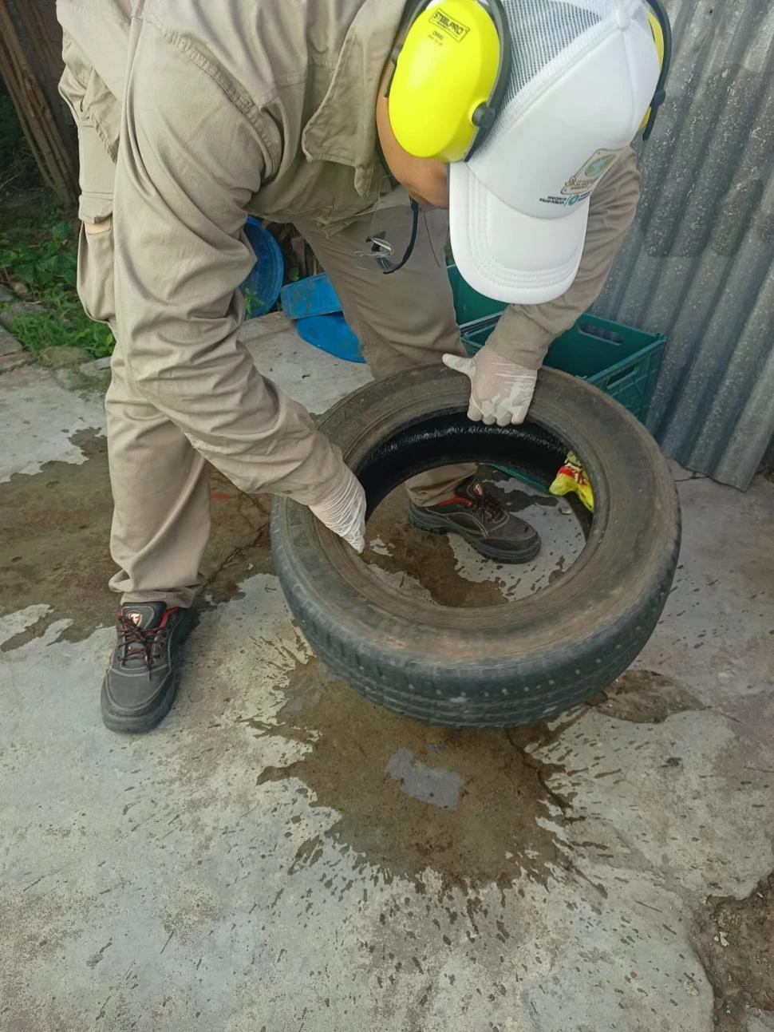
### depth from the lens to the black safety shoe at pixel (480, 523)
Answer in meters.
1.620 meters.

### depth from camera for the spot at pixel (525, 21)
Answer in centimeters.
93.0 centimeters.

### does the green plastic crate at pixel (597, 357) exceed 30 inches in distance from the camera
Yes.

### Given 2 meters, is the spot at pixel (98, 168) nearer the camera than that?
Yes.

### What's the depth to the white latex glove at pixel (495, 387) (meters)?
1.337 meters.

